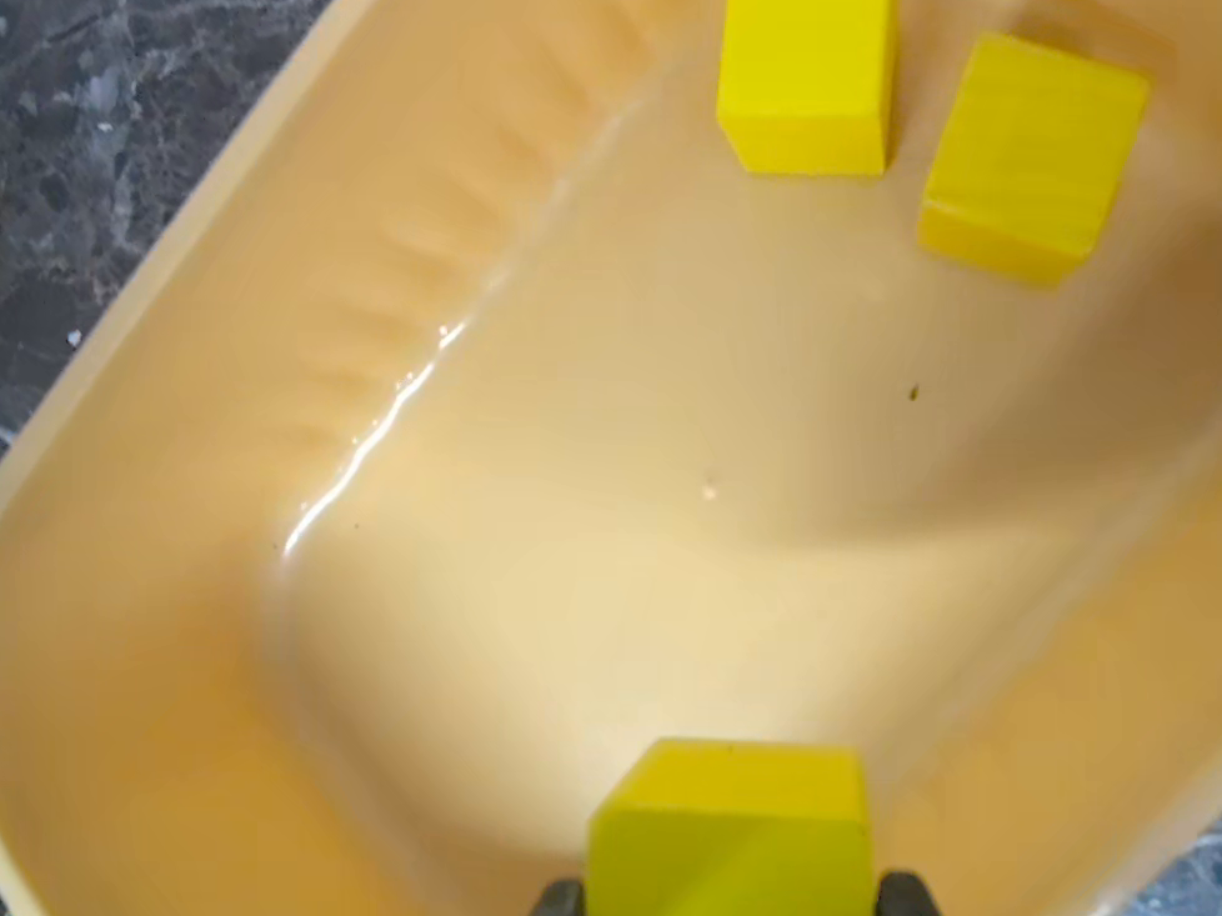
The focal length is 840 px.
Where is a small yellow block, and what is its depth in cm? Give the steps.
Pixel: (807, 36)
Edge pixels: (722, 52), (894, 55)
Span in the image = sqrt((894 - 722)^2 + (55 - 52)^2) = 172 px
True span ≈ 3.1 cm
Distance from the camera = focal length * true span / span in the image = 840 * 3.1 / 172 = 15.1 cm
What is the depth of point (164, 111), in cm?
21.6
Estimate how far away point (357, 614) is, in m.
0.199
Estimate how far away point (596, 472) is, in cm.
18.7
